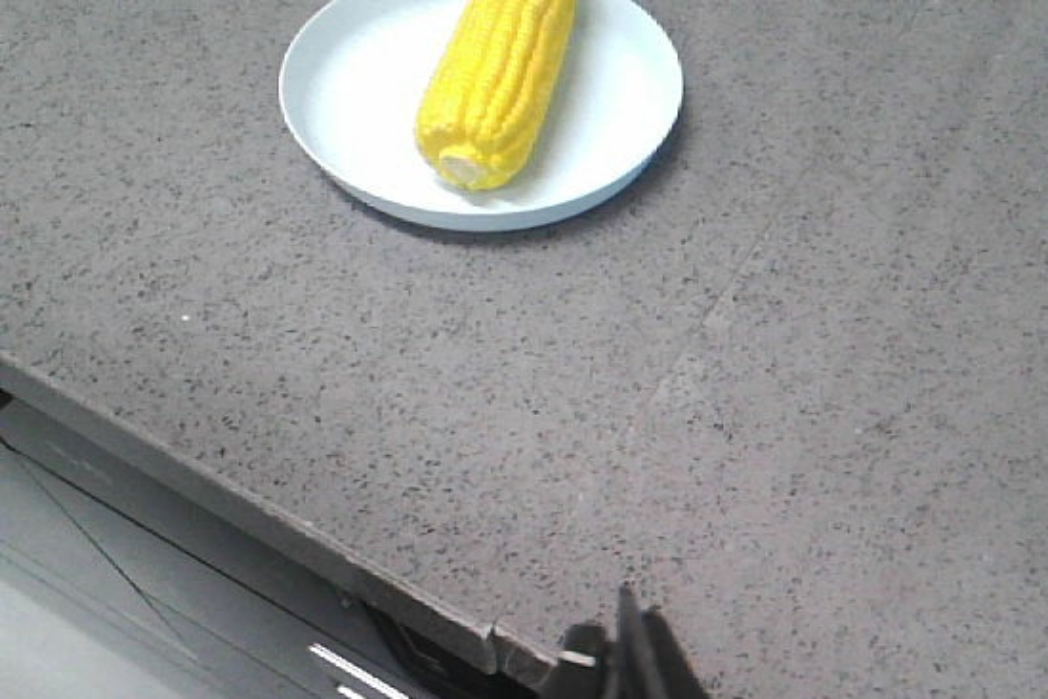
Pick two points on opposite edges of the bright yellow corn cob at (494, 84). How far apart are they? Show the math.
Real span ≈ 4.8 cm
Opposite edges: (441, 63), (548, 105)
Apparent span = √((548 − 441)² + (105 − 63)²) = 115 px
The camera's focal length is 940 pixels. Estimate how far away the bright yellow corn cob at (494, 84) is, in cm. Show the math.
Depth = focal length × real span ÷ apparent span = 940 × 4.8 ÷ 115 = 39.2 cm
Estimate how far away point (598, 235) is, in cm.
41.3
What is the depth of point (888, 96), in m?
0.476
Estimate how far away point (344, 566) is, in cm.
33.0
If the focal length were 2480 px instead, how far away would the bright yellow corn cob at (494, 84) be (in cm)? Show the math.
Depth = focal length × real span ÷ apparent span = 2480 × 4.8 ÷ 115 = 103.5 cm
